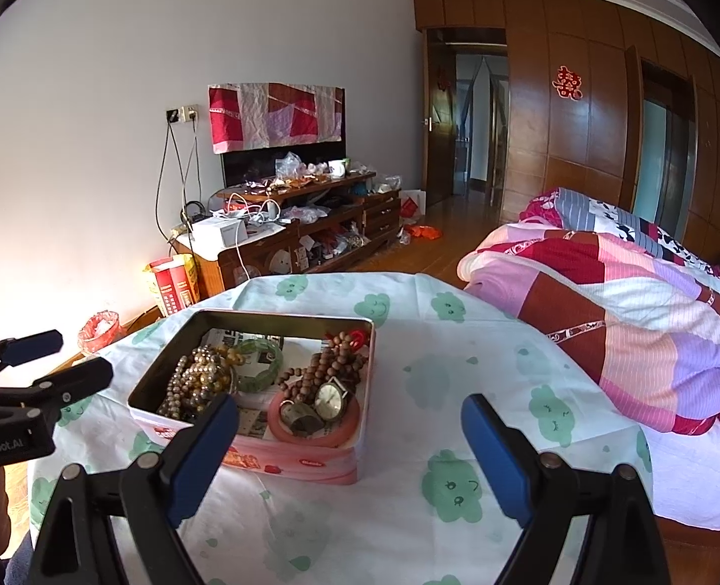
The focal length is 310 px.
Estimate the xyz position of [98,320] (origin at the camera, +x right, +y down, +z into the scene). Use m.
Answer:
(-1.170, 0.104, 0.995)

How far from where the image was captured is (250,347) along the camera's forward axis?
0.304 meters

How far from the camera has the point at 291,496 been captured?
0.579 feet

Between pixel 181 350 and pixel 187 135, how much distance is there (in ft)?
4.562

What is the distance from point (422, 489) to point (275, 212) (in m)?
1.286

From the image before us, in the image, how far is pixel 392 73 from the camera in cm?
218.8

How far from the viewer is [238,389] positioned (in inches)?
9.97

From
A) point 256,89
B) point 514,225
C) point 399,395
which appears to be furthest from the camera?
point 256,89

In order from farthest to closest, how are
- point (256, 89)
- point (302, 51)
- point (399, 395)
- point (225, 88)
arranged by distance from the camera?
point (302, 51)
point (256, 89)
point (225, 88)
point (399, 395)

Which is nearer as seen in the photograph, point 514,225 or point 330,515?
point 330,515

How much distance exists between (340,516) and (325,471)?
0.035 meters

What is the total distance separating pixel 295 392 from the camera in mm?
243

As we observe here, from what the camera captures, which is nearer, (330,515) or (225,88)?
(330,515)

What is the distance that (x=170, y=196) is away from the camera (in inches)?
48.22

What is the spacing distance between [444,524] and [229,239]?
3.738ft

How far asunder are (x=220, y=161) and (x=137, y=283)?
0.745 metres

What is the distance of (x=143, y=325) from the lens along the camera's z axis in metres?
1.234

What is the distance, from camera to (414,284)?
420mm

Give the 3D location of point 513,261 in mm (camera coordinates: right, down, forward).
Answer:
(325, -70, 589)

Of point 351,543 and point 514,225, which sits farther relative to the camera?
point 514,225

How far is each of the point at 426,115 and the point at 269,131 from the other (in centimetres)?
202.0

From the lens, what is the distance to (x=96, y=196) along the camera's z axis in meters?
0.919

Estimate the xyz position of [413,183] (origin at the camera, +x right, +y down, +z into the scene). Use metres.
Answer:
(0.550, -1.111, 2.955)
